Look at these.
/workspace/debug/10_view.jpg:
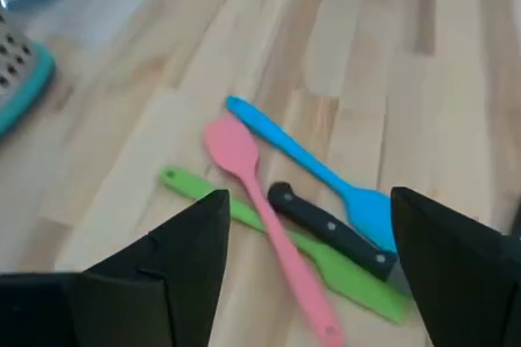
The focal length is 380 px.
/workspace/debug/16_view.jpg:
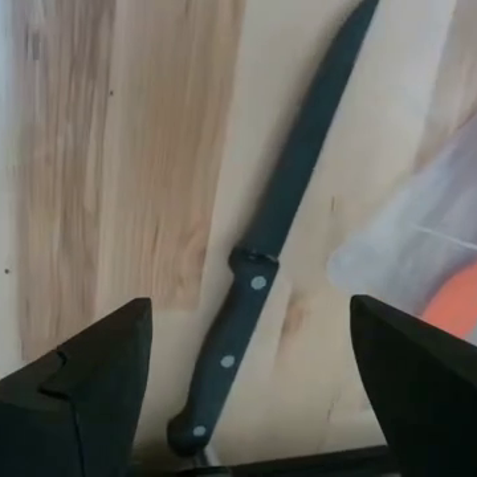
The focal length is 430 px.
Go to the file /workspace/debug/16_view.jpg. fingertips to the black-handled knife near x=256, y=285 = 7.3 centimeters
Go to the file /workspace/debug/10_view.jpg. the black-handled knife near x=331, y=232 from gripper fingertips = 17.6 centimeters
